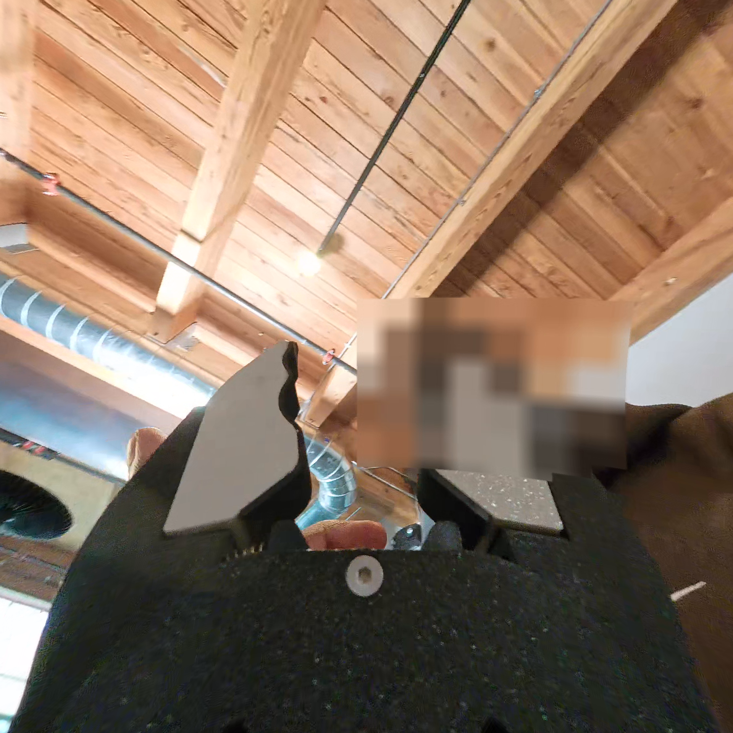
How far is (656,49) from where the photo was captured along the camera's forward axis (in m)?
1.47

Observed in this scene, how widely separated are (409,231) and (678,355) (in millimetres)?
1913

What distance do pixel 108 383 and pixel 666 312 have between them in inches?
145.33

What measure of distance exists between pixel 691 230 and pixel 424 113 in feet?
5.78

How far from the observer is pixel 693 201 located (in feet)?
5.85

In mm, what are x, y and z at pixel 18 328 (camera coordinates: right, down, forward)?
(-2182, -236, 1930)

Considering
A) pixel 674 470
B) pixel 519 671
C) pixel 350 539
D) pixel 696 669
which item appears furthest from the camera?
pixel 674 470

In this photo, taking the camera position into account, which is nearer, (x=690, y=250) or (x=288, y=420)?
(x=288, y=420)

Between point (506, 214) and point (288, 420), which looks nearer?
point (288, 420)

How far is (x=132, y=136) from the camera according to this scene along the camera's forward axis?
6.088 ft

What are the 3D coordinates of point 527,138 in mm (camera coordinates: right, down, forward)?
(731, -1034, 1395)

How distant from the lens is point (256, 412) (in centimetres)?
8.8

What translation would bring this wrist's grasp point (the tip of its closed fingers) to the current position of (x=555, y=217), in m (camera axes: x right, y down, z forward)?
(1.157, -0.904, 1.736)

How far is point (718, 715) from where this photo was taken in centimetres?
15.5

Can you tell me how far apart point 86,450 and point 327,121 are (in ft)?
7.68

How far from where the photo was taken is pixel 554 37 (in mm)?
1467

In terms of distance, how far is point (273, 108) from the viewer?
1.61m

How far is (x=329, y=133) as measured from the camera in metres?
1.75

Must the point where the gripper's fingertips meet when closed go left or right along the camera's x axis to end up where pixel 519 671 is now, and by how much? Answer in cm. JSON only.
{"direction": "right", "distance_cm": 2.1}

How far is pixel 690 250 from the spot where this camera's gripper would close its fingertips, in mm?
2664

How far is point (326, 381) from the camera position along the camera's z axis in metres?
2.48

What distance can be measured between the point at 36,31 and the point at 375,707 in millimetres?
3004

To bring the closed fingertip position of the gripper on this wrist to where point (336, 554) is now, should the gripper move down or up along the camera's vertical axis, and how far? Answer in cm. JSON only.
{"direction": "down", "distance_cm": 4.2}

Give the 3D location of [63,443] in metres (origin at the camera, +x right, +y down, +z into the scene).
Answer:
(-1.728, 0.441, 1.754)

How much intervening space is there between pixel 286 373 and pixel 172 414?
2529mm

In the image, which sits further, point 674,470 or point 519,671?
point 674,470

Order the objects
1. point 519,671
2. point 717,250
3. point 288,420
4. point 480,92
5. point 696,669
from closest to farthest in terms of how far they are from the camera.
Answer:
point 519,671 < point 288,420 < point 696,669 < point 480,92 < point 717,250
